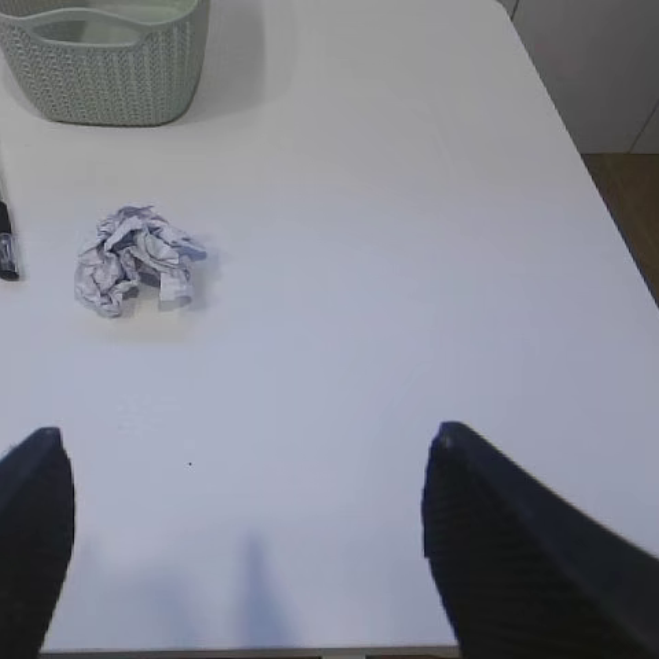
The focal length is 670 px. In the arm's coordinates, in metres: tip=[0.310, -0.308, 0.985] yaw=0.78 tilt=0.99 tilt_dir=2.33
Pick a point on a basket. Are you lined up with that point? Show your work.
Basket: pixel (102, 62)
Going straight down, the gripper lands at: (221, 619)
Gap right in the picture ≈ -0.084 m
Gap up in the picture ≈ 0.347 m
Picture right, in the arm's axes = (cos(yaw), sin(yaw)) = (cos(0.78), sin(0.78)) = (0.711, 0.703)
Picture up, in the arm's axes = (-sin(yaw), cos(yaw)) = (-0.703, 0.711)
Move = gap right × picture right + gap up × picture up = -0.084 × (0.711, 0.703) + 0.347 × (-0.703, 0.711) = (-0.304, 0.188) m
New position = tip + move = (0.310, -0.308) + (-0.304, 0.188) = (0.006, -0.120) m
Distance to move = √((-0.304)² + 0.188²) = 0.357 m
Lined up (within 0.02 m)? 0.357 ≥ 0.02, so no
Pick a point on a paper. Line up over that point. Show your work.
Paper: pixel (135, 247)
Going straight down, the gripper lands at: (221, 619)
Gap right in the picture ≈ -0.052 m
Gap up in the picture ≈ 0.196 m
Picture right, in the arm's axes = (cos(yaw), sin(yaw)) = (cos(0.78), sin(0.78)) = (0.711, 0.703)
Picture up, in the arm's axes = (-sin(yaw), cos(yaw)) = (-0.703, 0.711)
Move = gap right × picture right + gap up × picture up = -0.052 × (0.711, 0.703) + 0.196 × (-0.703, 0.711) = (-0.175, 0.103) m
New position = tip + move = (0.310, -0.308) + (-0.175, 0.103) = (0.135, -0.205) m
Distance to move = √((-0.175)² + 0.103²) = 0.203 m
Lined up already (within 0.02 m)? 0.203 ≥ 0.02, so no
